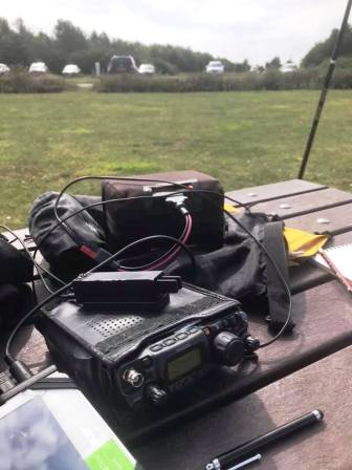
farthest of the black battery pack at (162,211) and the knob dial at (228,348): the black battery pack
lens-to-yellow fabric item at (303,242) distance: 0.906 m
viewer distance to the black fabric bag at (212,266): 0.794 m
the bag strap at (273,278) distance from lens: 0.768 m
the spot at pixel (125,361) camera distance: 0.576 m
